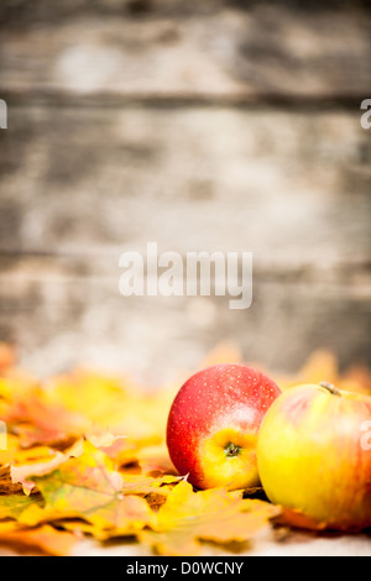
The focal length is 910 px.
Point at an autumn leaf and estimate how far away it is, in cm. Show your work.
Location: (204, 519)
Opposite edges: (140, 534), (277, 508)
Apparent size = sqrt((277 - 140)^2 + (534 - 508)^2) = 139 px
Physical size: about 8.3 cm
Distance from the camera = focal length * physical size / apparent size = 910 * 8.3 / 139 = 54.3 cm
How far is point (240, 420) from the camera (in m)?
0.607
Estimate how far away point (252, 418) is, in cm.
60.9
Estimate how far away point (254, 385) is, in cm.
62.1
